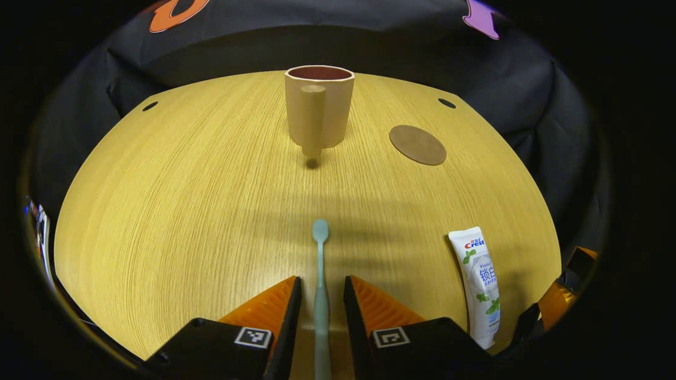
Depth estimate for the spot at (315, 281), please.
1: 79 mm
2: 133 mm
Answer: 2: 133 mm
Depth estimate for the spot at (328, 291), please.
1: 345 mm
2: 129 mm
3: 563 mm
4: 211 mm
Answer: 2: 129 mm
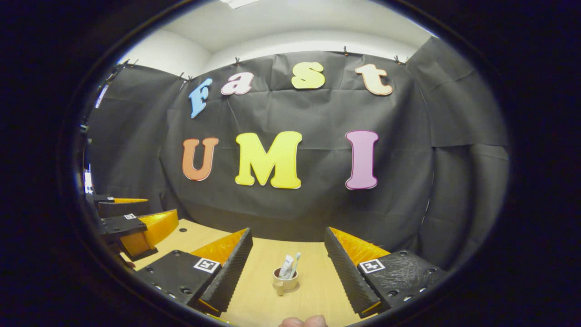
Depth estimate for the spot at (271, 97), please.
1: 759 mm
2: 1468 mm
Answer: 1: 759 mm
Depth estimate for the spot at (244, 199), please.
1: 173 mm
2: 720 mm
3: 353 mm
4: 1466 mm
Answer: 2: 720 mm
